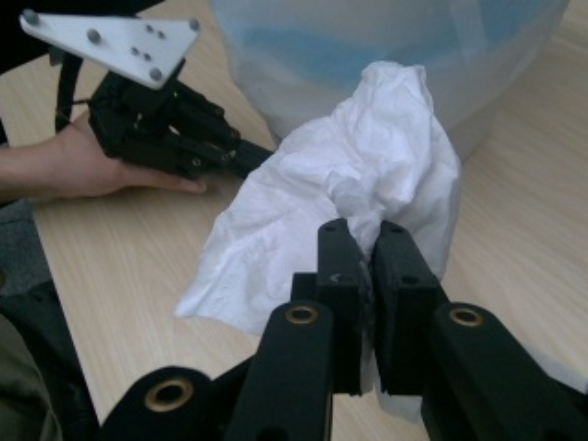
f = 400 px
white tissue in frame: yes
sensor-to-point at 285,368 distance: 5.7 cm
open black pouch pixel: open black pouch not visible
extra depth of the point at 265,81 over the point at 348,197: 11.8 cm
